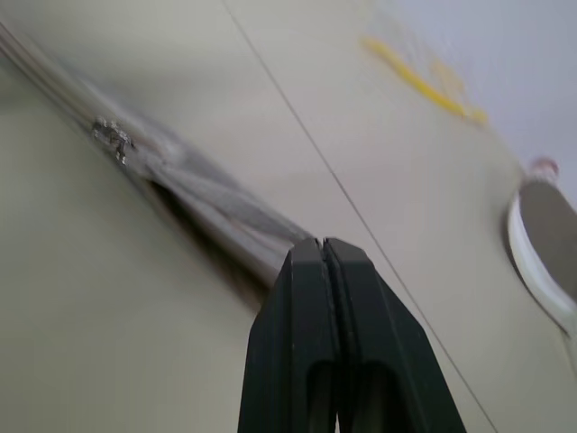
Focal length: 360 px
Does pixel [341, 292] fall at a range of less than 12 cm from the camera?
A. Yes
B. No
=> A.
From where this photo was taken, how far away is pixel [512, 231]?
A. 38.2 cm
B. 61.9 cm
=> A.
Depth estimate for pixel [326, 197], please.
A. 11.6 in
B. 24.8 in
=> A.
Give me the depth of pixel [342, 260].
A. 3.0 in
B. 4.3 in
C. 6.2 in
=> A.
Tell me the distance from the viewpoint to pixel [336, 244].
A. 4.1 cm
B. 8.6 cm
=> B.
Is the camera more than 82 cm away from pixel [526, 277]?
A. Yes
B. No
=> B.
